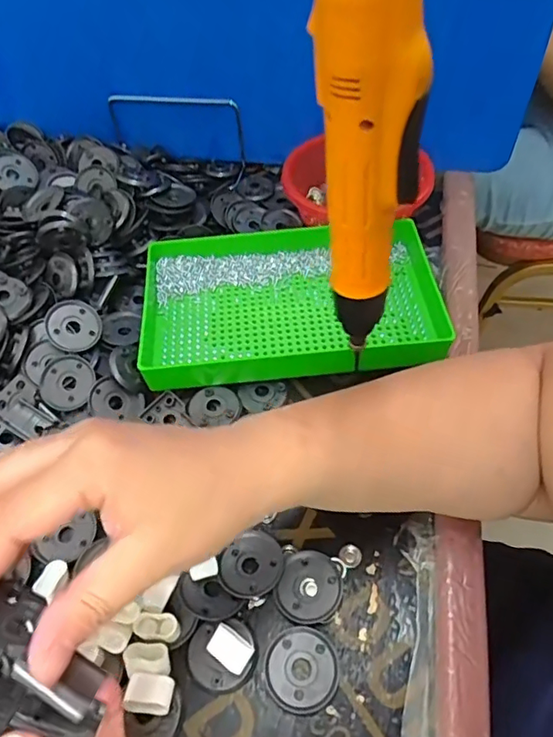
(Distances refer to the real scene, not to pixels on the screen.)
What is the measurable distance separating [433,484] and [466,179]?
14.96 inches

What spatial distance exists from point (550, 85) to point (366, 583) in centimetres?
75.7

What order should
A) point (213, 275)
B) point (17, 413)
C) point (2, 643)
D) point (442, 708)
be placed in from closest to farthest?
point (2, 643) < point (442, 708) < point (17, 413) < point (213, 275)

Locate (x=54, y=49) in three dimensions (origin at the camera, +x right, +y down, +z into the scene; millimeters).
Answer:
(-230, -331, 554)

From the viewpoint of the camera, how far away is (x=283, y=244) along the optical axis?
494mm

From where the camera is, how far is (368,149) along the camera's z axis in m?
0.228

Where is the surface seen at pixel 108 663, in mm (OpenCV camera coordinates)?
(-98, 173, 312)

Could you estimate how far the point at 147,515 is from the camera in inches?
8.48

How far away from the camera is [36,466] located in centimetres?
22.3

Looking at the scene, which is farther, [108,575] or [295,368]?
[295,368]

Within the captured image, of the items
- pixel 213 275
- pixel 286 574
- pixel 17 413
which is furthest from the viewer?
pixel 213 275

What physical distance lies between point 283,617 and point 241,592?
30mm

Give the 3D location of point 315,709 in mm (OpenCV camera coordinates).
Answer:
(22, 193, 302)

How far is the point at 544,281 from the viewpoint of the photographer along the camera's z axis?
97.0cm

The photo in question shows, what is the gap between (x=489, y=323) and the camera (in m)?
1.044

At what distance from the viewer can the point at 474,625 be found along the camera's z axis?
319mm

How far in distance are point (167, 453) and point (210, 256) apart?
0.308m

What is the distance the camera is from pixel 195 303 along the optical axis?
18.95 inches

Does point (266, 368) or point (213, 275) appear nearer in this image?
point (266, 368)

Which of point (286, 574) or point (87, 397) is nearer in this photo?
point (286, 574)

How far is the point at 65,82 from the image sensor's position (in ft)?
1.905

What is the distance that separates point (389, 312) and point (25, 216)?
33.1cm

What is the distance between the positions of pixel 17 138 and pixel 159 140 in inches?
5.85
